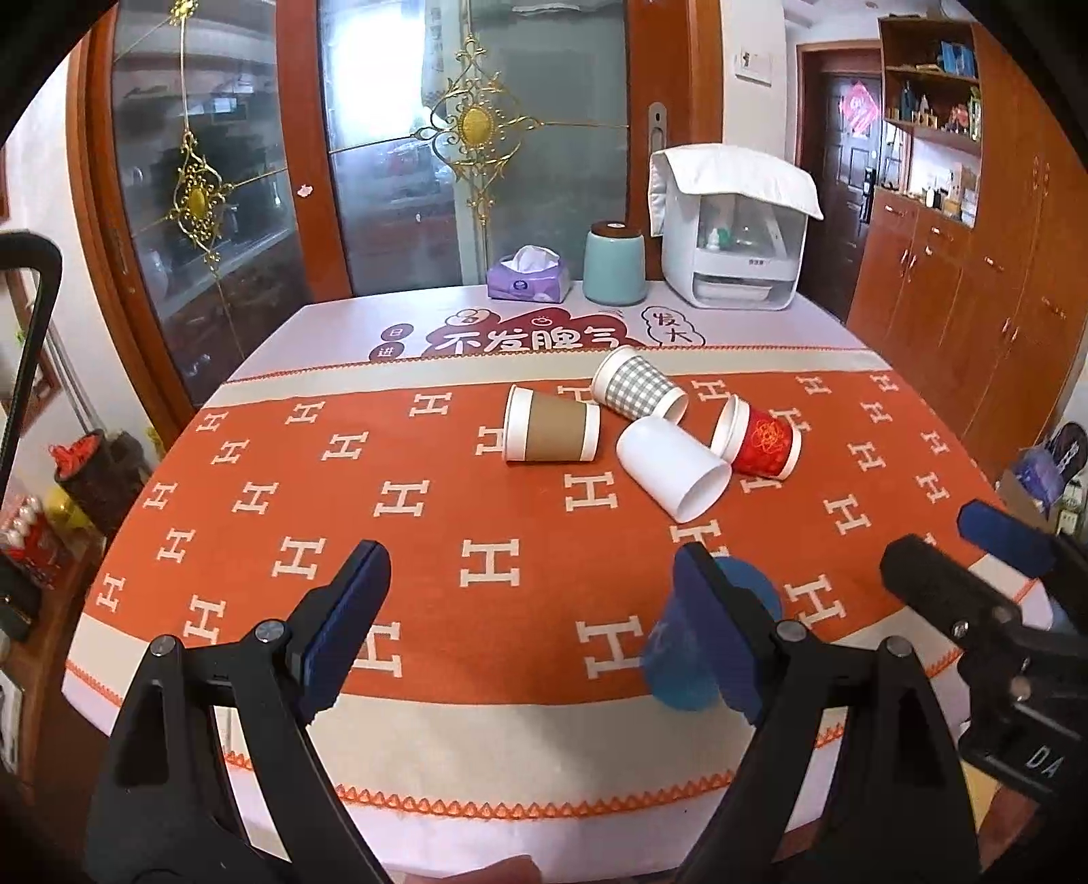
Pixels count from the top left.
If the box drawn around the brown paper cup at (545, 428) is expanded until it covers the red cup at (749, 440) too, which vertical edge of the box stays where it was, the right or left one?

left

Sliding the camera sideways to centre the red cup at (749, 440), which way should it move, left or right?

right

